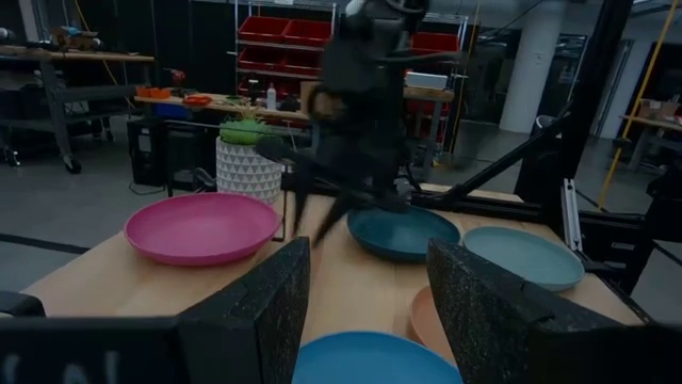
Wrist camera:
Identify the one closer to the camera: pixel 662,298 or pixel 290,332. Pixel 290,332.
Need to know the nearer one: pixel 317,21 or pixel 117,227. Pixel 117,227.
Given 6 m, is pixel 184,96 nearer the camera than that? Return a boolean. True
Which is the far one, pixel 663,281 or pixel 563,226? Pixel 663,281.
